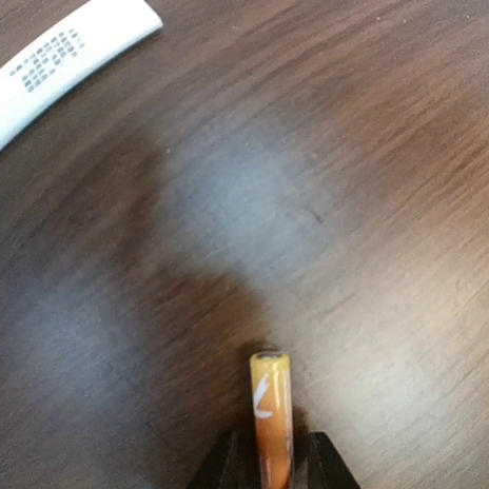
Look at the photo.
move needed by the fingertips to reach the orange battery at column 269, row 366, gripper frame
left 1mm, up 26mm and forward 7mm

